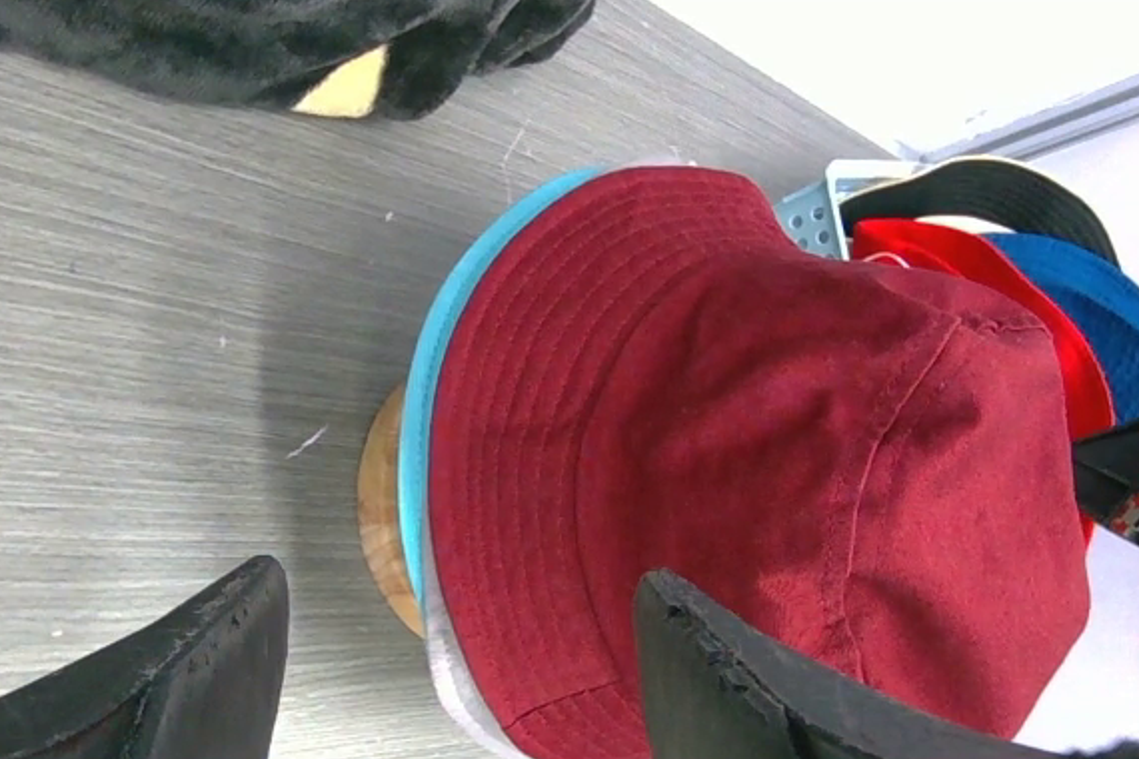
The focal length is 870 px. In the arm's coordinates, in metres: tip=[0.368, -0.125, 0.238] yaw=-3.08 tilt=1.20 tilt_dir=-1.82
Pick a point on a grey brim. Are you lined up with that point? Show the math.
Grey brim: pixel (470, 706)
Going straight down, the gripper lands at: (97, 628)
Offset right in the picture ≈ 0.102 m
Offset up in the picture ≈ -0.026 m
Picture right, in the arm's axes = (cos(yaw), sin(yaw)) = (cos(-3.08), sin(-3.08)) = (-0.998, -0.062)
Picture up, in the arm's axes = (-sin(yaw), cos(yaw)) = (0.062, -0.998)
Move = offset right · picture right + offset up · picture up = 0.102 · (-0.998, -0.062) + (-0.026) · (0.062, -0.998) = (-0.103, 0.020) m
Goal = tip + move = (0.368, -0.125) + (-0.103, 0.020) = (0.265, -0.105) m
Length of the move = √((-0.103)² + 0.020²) = 0.105 m
Lined up (within 0.02 m)? 0.105 ≥ 0.02, so no
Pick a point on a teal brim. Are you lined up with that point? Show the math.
Teal brim: pixel (428, 404)
Going straight down, the gripper lands at: (97, 628)
Offset right in the picture ≈ 0.067 m
Offset up in the picture ≈ 0.071 m
Picture right, in the arm's axes = (cos(yaw), sin(yaw)) = (cos(-3.08), sin(-3.08)) = (-0.998, -0.062)
Picture up, in the arm's axes = (-sin(yaw), cos(yaw)) = (0.062, -0.998)
Move = offset right · picture right + offset up · picture up = 0.067 · (-0.998, -0.062) + 0.071 · (0.062, -0.998) = (-0.062, -0.075) m
Goal = tip + move = (0.368, -0.125) + (-0.062, -0.075) = (0.306, -0.200) m
Length of the move = √((-0.062)² + (-0.075)²) = 0.097 m
Lined up (within 0.02 m)? 0.097 ≥ 0.02, so no
